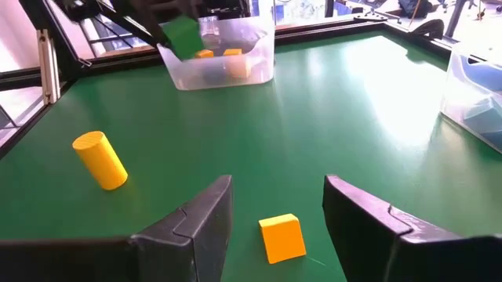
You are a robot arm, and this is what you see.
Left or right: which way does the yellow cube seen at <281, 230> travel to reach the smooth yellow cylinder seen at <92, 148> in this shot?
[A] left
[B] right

A

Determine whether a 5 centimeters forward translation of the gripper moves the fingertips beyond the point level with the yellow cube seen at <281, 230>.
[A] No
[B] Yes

A

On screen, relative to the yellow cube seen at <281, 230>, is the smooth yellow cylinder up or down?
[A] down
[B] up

B

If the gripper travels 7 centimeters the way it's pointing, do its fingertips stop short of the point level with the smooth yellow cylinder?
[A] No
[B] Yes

B

